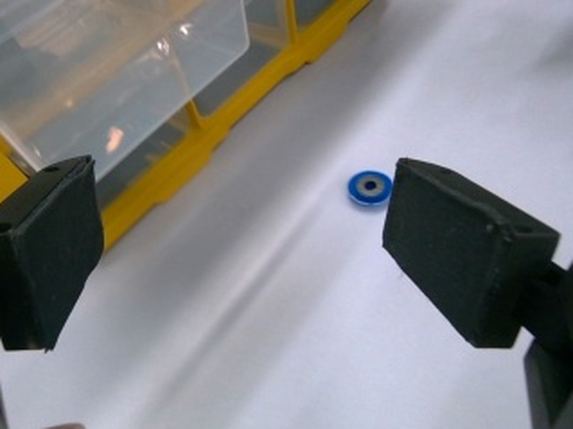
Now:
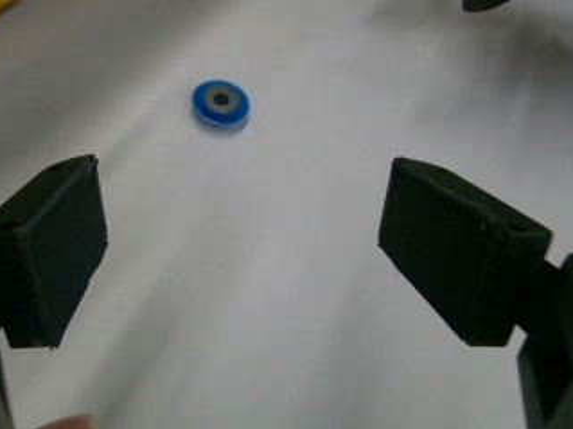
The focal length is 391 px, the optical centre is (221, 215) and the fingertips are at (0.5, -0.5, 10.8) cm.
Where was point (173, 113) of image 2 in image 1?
[334, 200]
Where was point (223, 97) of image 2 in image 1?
[372, 183]
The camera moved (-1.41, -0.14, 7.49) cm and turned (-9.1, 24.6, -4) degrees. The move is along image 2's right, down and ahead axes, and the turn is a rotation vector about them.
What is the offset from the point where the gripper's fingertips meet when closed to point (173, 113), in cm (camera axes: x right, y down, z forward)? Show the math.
Match in image 1: (334, 200)
Lens distortion: small
Without the rotation = (334, 200) rotated by (9.1, -24.6, 4) degrees = (166, 139)
Shift in y = 139 − 113 = 26 px
Pixels from centre = 139 − 215 = -76 px
Depth = (focal length × move down − pixels from centre × move ahead) / shift = (391 × (-0.14) − (-76) × 7.49) / 26 = (-54.74 − (-569.24)) / 26 = 514.5 / 26 = 19.8 cm
Right of the camera = (x − centre x) × depth / focal length = (173 − 221) × 19.8 / 391 = -2.4 cm
Down from the camera = (y − centre y) × depth / focal length = (113 − 215) × 19.8 / 391 = -5.2 cm
From the fingertips = (right, down, depth) − fingertips = (-2.4, -5.2, 19.8) − (0.5, -0.5, 10.8) = (-2.9, -4.7, 9.0) cm
If I closed now, would that point be between the fingertips? no
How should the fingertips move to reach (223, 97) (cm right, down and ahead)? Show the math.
Match in image 1: (372, 183)
Lens distortion: small
Without the rotation = (372, 183) rotated by (9.1, -24.6, 4) degrees = (202, 127)
Shift in y = 127 − 97 = 30 px
Pixels from centre = 127 − 215 = -88 px
Depth = (focal length × move down − pixels from centre × move ahead) / shift = (391 × (-0.14) − (-88) × 7.49) / 30 = (-54.74 − (-659.12)) / 30 = 604.38 / 30 = 20.1 cm
Right of the camera = (x − centre x) × depth / focal length = (223 − 221) × 20.1 / 391 = 0.1 cm
Down from the camera = (y − centre y) × depth / focal length = (97 − 215) × 20.1 / 391 = -6.1 cm
From the fingertips = (right, down, depth) − fingertips = (0.1, -6.1, 20.1) − (0.5, -0.5, 10.8) = (-0.4, -5.6, 9.3) cm
If I closed now, would that point be between the fingertips? no
